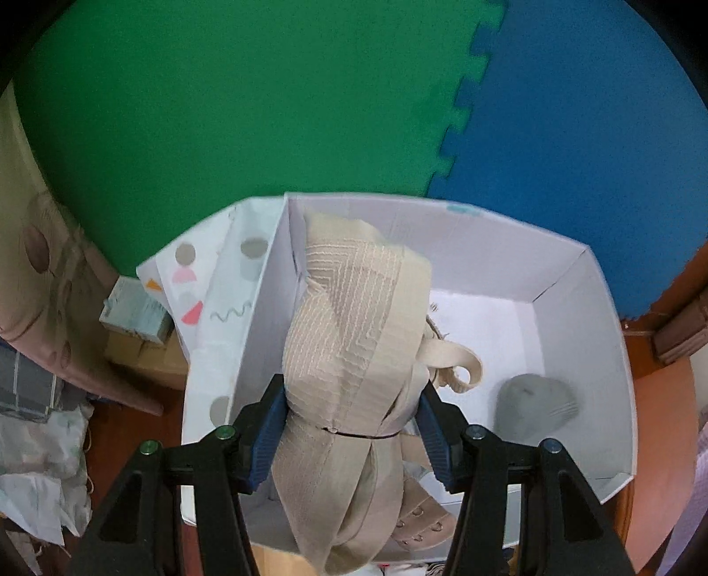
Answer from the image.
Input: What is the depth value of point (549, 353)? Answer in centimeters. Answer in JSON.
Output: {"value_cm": 24.2}
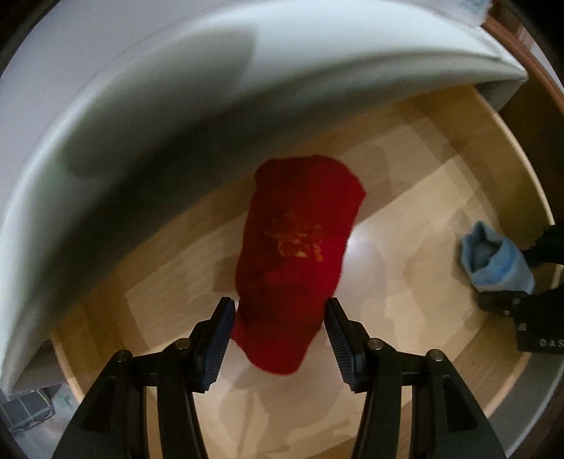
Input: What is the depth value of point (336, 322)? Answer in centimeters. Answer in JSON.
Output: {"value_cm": 9.8}
